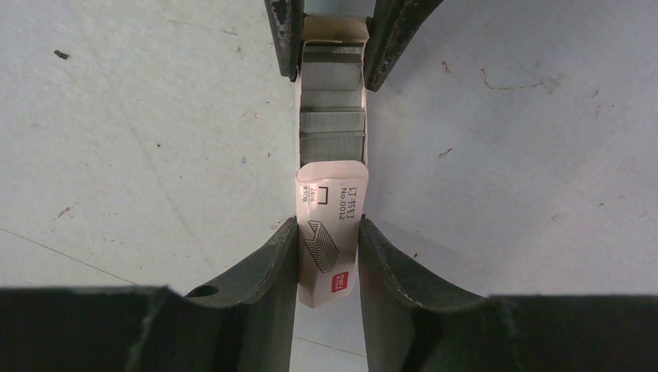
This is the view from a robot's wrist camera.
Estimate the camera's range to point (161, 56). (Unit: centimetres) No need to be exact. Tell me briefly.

In this image, the depth of point (161, 56) is roughly 12cm.

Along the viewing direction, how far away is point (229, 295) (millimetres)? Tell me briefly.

The camera sees point (229, 295) at a depth of 68mm.

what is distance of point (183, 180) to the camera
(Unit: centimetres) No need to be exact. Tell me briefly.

The camera sees point (183, 180) at a depth of 14cm.

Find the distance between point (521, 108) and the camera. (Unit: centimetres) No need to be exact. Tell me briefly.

Measured from the camera, point (521, 108) is 15cm away.

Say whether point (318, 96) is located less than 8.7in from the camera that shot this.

Yes.

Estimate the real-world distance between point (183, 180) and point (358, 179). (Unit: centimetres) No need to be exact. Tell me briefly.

The distance of point (183, 180) from point (358, 179) is about 7cm.

